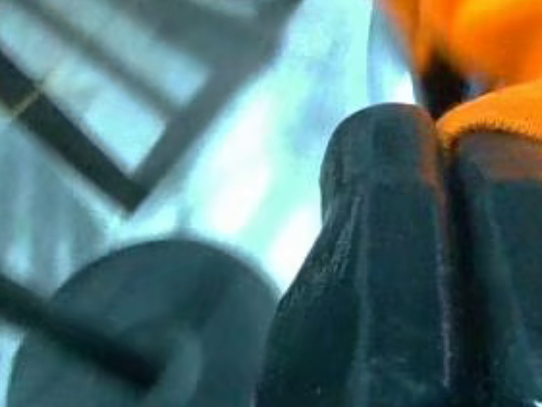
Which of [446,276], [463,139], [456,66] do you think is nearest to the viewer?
[446,276]

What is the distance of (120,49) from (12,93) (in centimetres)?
35.3

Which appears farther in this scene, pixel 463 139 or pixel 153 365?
pixel 153 365

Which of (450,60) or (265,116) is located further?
(265,116)

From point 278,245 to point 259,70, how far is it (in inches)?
8.96

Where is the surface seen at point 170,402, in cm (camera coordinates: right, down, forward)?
(-9.6, 19.3, 82.5)

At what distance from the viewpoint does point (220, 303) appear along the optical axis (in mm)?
849

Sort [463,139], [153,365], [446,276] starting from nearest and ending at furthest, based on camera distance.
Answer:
[446,276]
[463,139]
[153,365]

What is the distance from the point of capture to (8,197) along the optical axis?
985mm

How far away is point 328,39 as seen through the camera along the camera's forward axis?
37.25 inches

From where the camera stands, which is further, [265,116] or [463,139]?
[265,116]

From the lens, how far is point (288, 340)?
6.8 centimetres

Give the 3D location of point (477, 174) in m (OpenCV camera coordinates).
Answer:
(0.020, -0.003, 0.076)

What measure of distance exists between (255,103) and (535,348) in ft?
2.930

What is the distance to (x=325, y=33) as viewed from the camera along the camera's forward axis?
0.952 m

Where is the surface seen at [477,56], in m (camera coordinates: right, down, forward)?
(0.048, -0.034, 0.179)

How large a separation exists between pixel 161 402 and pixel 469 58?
703mm

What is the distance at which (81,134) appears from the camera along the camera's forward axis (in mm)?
796

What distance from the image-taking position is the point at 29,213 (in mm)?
969

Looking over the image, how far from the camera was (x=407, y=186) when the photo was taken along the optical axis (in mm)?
73

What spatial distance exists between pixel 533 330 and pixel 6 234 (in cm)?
96.3

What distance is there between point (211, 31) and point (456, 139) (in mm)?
946

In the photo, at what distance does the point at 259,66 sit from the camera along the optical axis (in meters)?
0.959
